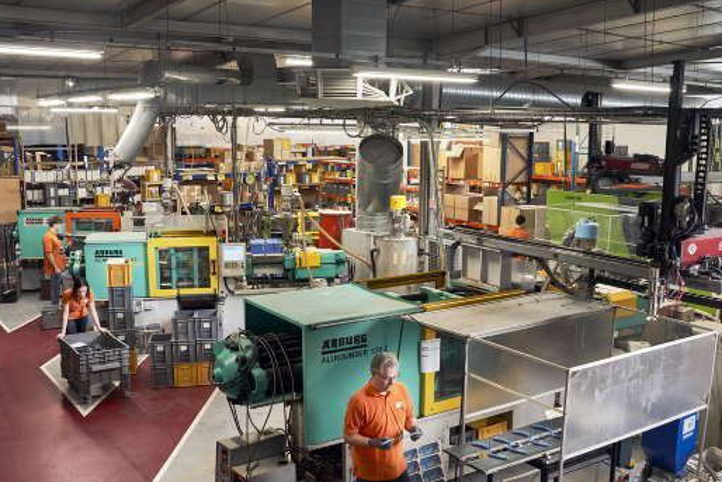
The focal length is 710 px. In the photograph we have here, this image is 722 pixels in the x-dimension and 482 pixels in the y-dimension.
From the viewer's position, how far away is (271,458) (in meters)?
6.43

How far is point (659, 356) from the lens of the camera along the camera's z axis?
5.38m

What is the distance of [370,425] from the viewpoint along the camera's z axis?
520cm

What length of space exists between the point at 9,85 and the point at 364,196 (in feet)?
49.1

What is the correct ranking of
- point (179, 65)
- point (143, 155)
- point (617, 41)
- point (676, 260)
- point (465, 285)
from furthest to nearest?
point (143, 155) > point (179, 65) > point (617, 41) > point (465, 285) > point (676, 260)

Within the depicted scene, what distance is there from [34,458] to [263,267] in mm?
6562

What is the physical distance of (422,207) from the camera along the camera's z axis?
9.59 meters

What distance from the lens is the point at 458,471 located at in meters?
5.61

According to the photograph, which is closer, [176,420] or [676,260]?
[676,260]

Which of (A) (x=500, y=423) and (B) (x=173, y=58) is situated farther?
(B) (x=173, y=58)

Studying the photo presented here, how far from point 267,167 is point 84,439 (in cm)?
1259

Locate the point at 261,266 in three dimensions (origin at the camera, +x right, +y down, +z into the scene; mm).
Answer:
(-1860, 490, 13699)

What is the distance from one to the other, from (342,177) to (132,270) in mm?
10932

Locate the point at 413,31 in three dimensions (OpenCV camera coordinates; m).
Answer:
(0.86, -3.34, 11.50)

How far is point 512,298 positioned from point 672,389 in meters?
1.57

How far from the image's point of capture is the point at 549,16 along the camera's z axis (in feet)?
32.4

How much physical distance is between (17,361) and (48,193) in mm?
7742

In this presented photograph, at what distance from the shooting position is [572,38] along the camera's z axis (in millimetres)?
11720

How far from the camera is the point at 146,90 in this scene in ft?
30.7

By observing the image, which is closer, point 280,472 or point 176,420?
point 280,472

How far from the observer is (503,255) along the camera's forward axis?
732 centimetres

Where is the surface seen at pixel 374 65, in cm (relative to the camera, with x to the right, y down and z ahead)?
(14, -176, 724)

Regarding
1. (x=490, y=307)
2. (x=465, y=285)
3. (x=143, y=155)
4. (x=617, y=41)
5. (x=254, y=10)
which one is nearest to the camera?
(x=490, y=307)
